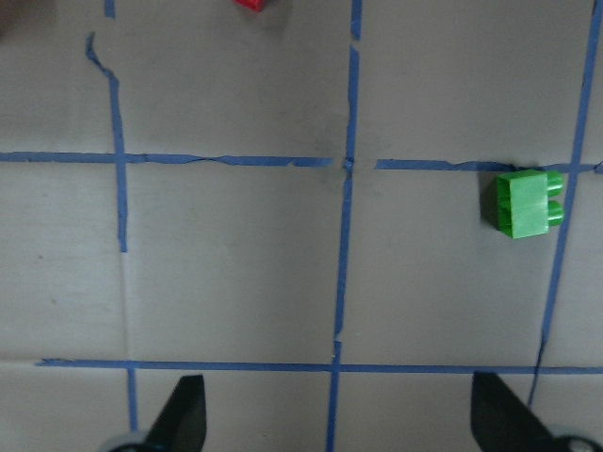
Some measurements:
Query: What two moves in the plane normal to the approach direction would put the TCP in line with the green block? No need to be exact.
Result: right: 21 cm and up: 5 cm
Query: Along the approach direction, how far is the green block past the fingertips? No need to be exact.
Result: ~28 cm
